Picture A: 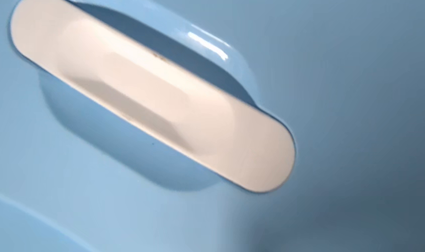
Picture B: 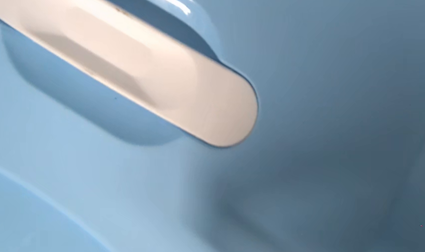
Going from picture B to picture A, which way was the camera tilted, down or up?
up

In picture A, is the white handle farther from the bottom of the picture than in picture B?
no

